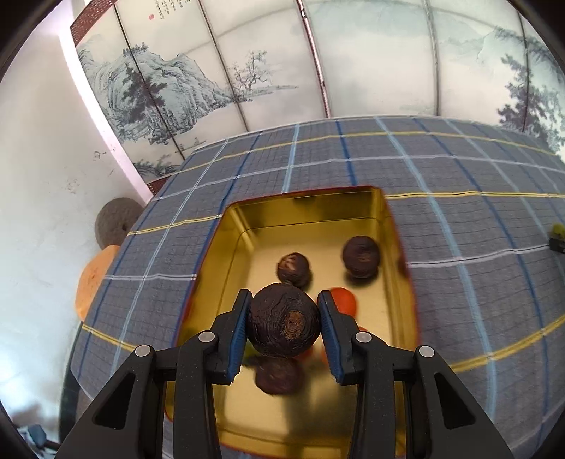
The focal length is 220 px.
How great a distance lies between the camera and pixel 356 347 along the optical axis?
69 millimetres

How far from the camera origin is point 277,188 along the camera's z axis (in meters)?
0.331

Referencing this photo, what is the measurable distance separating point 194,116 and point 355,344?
1.318 m

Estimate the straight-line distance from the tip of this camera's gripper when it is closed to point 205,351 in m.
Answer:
0.070

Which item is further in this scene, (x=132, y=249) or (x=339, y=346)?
(x=132, y=249)

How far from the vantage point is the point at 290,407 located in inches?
5.29

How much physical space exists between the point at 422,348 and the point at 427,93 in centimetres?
98.3

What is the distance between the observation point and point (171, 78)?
0.828 metres

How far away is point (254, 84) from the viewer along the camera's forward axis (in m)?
0.820

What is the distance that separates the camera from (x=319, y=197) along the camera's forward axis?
22.8 centimetres

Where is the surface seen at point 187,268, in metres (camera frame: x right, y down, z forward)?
(-0.127, 0.039, 0.267)

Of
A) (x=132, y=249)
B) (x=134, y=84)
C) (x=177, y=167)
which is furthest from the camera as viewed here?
(x=177, y=167)

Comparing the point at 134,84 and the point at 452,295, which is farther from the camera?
the point at 134,84

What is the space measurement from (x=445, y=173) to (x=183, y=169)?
58.6 cm

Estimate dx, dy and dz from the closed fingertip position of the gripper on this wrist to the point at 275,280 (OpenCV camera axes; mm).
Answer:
(-8, 9, 92)

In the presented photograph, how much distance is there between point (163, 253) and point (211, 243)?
15.0cm

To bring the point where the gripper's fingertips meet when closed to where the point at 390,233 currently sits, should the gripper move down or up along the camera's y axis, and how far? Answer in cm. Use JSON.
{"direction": "up", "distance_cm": 3.9}

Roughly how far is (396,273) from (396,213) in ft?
0.328

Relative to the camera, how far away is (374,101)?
685 millimetres

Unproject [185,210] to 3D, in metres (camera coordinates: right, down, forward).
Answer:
(-0.178, -0.051, 0.364)

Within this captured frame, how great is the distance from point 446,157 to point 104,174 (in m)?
1.838

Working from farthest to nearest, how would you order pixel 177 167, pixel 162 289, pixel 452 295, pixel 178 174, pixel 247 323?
pixel 177 167
pixel 178 174
pixel 162 289
pixel 452 295
pixel 247 323

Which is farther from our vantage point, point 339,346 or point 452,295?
point 452,295

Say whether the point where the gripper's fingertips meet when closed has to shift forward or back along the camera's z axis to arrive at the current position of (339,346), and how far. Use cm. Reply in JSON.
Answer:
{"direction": "back", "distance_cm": 5.9}

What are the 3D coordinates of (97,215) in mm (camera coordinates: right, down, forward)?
(-1281, -164, 1082)

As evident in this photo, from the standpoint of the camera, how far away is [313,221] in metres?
0.258

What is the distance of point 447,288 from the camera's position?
0.527 ft
